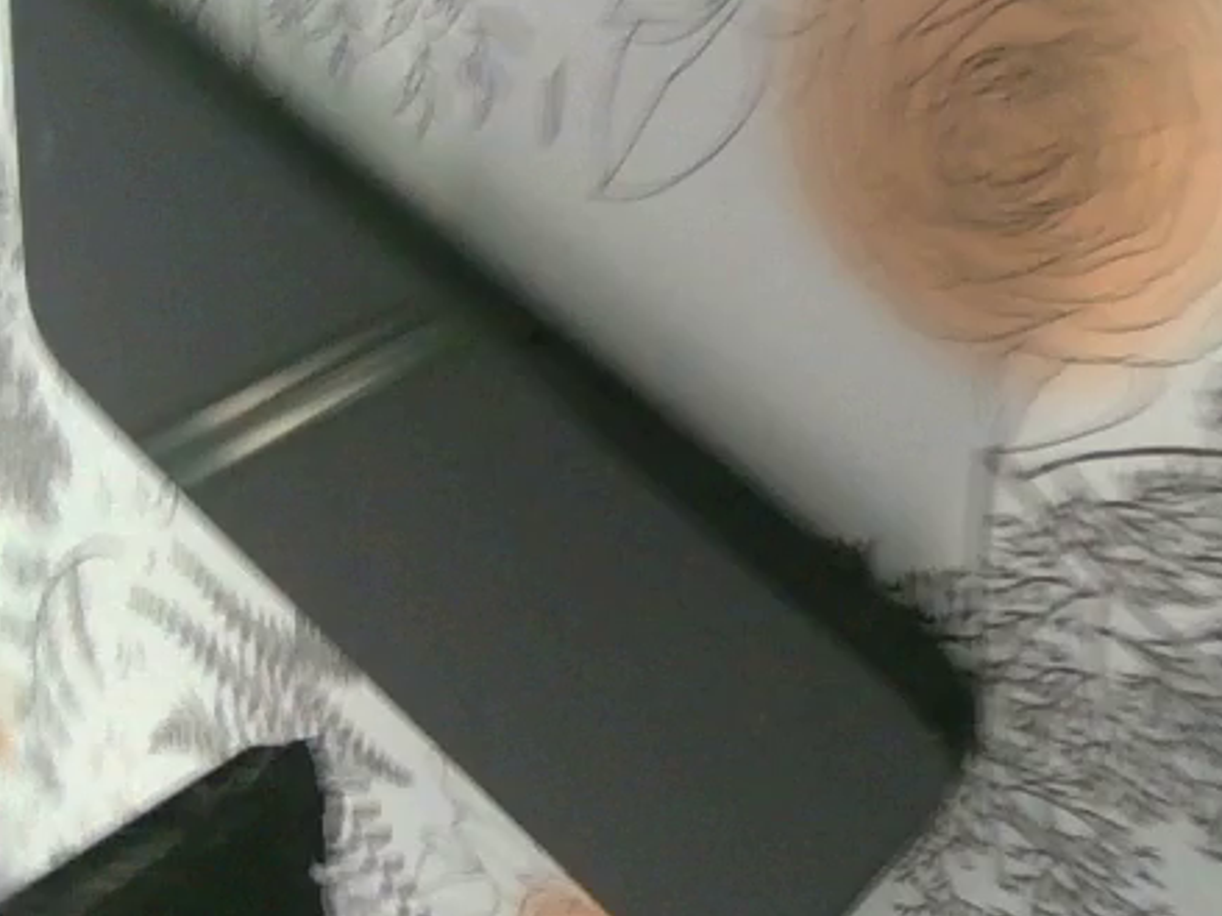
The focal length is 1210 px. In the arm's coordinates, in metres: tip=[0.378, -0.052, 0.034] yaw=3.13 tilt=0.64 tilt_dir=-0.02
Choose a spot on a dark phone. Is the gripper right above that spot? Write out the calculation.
Dark phone: at (455, 488)
Spot straight below the gripper: (944, 661)
Offset right in the picture: about -0.060 m
Offset up in the picture: about 0.002 m
Picture right, in the arm's axes = (cos(yaw), sin(yaw)) = (cos(3.13), sin(3.13)) = (-1.000, 0.012)
Picture up, in the arm's axes = (-sin(yaw), cos(yaw)) = (-0.012, -1.000)
Move = offset right * picture right + offset up * picture up = -0.060 * (-1.000, 0.012) + 0.002 * (-0.012, -1.000) = (0.060, -0.003) m
Goal = tip + move = (0.378, -0.052) + (0.060, -0.003) = (0.438, -0.055) m
Distance to move = sqrt(0.060^2 + (-0.003)^2) = 0.060 m
Lined up (within 0.02 m)? 0.060 >= 0.02, so no
